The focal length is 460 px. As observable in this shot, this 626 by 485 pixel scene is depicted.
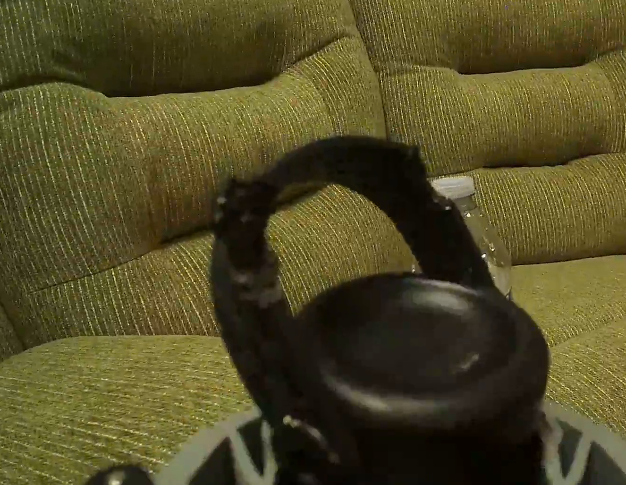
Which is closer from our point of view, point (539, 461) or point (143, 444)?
point (539, 461)

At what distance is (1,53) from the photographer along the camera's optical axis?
51.4 cm

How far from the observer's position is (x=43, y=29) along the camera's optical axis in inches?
21.19

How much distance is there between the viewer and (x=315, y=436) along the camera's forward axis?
0.08 metres

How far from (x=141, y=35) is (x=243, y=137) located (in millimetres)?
186

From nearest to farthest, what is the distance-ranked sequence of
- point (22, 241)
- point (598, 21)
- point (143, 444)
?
point (143, 444) → point (22, 241) → point (598, 21)

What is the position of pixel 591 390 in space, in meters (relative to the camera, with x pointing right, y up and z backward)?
(0.289, -0.156, -0.425)

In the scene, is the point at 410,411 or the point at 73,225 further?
the point at 73,225

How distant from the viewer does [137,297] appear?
566 millimetres

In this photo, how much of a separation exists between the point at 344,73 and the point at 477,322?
776 millimetres

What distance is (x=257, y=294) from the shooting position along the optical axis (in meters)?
0.09

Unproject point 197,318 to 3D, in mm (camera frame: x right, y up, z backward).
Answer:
(-148, -94, -599)

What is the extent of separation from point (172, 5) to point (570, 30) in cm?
76.2

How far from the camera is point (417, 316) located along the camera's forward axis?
0.10 meters

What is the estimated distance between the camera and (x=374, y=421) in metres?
0.08

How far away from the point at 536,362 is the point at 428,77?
87.7 cm

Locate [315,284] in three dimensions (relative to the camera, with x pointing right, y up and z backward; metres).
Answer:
(0.000, -0.061, -0.699)

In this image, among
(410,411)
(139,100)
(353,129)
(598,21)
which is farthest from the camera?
(598,21)

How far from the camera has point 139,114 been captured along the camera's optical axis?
2.020ft

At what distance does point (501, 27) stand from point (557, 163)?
30.0 centimetres

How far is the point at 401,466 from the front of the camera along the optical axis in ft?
0.26

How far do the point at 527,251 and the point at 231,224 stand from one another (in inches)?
34.17
